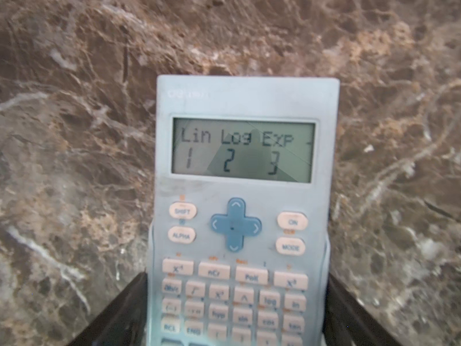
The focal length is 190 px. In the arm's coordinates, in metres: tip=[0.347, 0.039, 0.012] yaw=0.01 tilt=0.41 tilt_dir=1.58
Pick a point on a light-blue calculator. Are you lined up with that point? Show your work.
Light-blue calculator: at (239, 239)
Going straight down, the gripper lands at: (230, 284)
Error right in the picture ≈ 0.004 m
Error up in the picture ≈ 0.027 m
Picture right, in the arm's axes = (cos(yaw), sin(yaw)) = (cos(0.01), sin(0.01)) = (1.000, 0.010)
Picture up, in the arm's axes = (-sin(yaw), cos(yaw)) = (-0.010, 1.000)
Move = error right × picture right + error up × picture up = 0.004 × (1.000, 0.010) + 0.027 × (-0.010, 1.000) = (0.004, 0.027) m
Goal = tip + move = (0.347, 0.039) + (0.004, 0.027) = (0.351, 0.066) m
Length of the move = √(0.004² + 0.027²) = 0.027 m
Lined up (within 0.02 m)? 0.027 ≥ 0.02, so no
